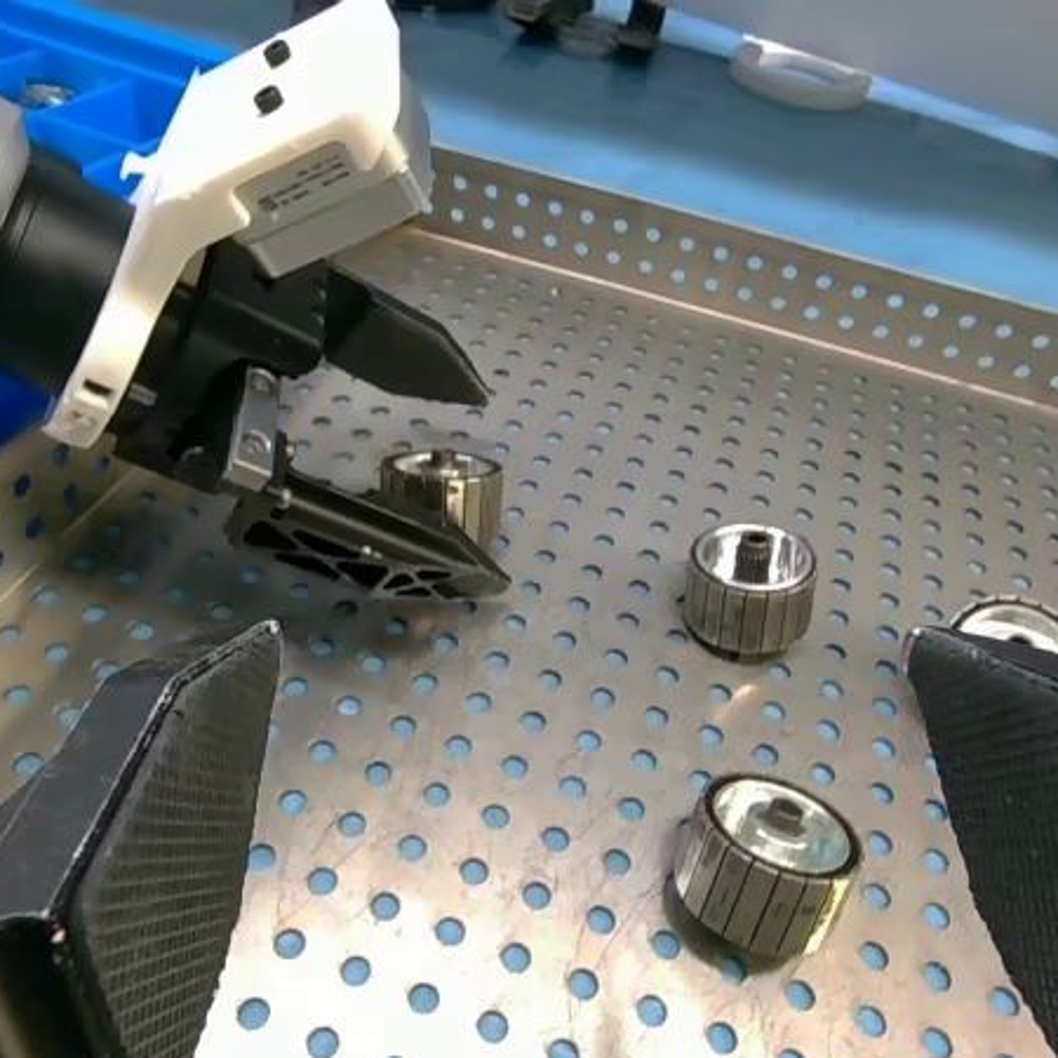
<question>What's the depth to the metal roller at [769, 859]? Roughly is fine.</question>
<answer>19 centimetres.</answer>
<question>need width of the metal roller at [769, 859]
Roughly is fine.</question>
<answer>Probably around 4 centimetres.</answer>
